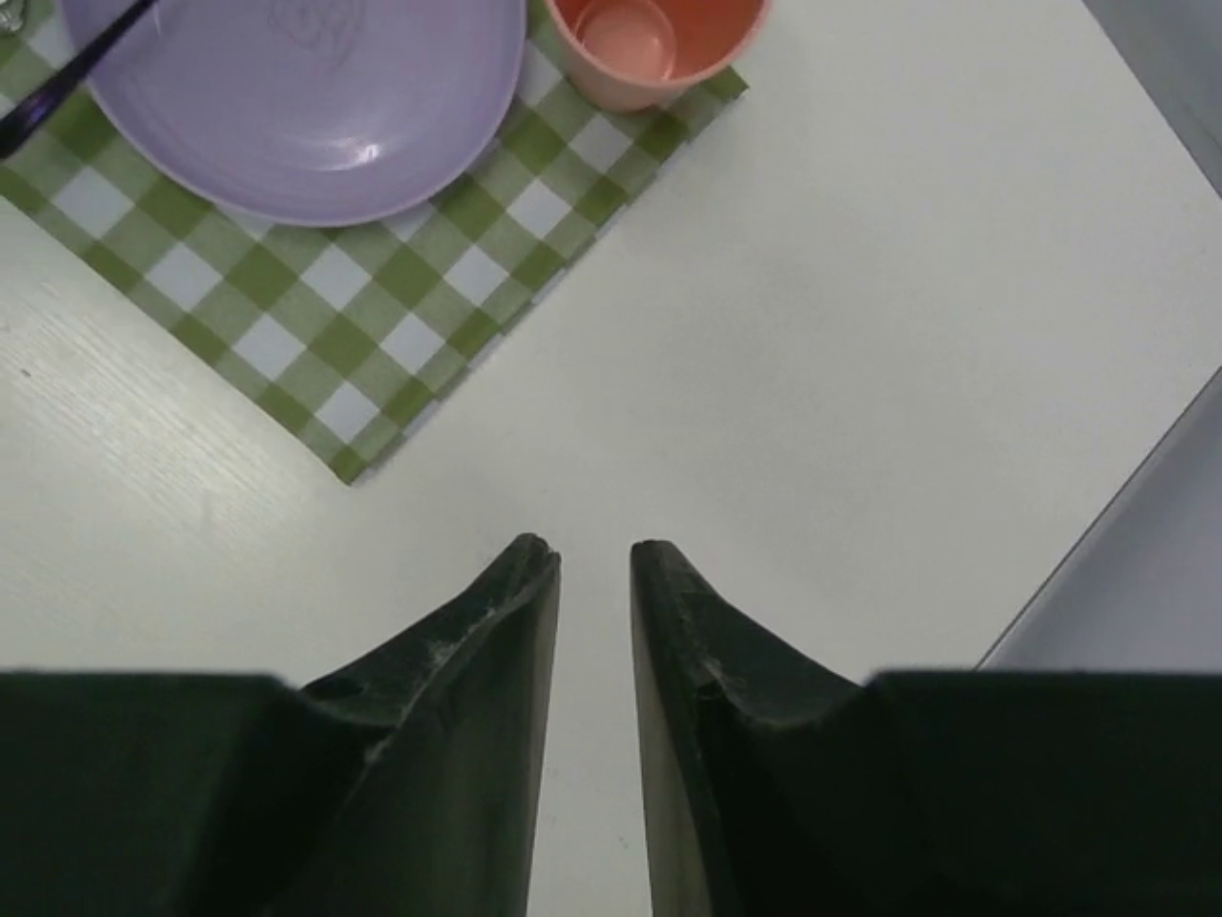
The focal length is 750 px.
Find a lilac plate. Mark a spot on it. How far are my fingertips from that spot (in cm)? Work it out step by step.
Where the fingertips would meet: pixel (593, 547), depth ≈ 14.9 cm
Lilac plate: pixel (308, 113), depth ≈ 35.7 cm
Ahead = object depth - fingertip depth = 35.7 - 14.9 = 20.8 cm
Right of the fingertips ≈ -14.1 cm
Down from the fingertips ≈ -18.2 cm
Straight-line distance = sqrt(ahead^2 + right^2 + down^2) = sqrt(20.8^2 + (-14.1)^2 + (-18.2)^2) = 31.0 cm
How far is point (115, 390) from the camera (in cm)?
36.0
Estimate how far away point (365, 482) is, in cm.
39.2
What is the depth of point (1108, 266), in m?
0.476
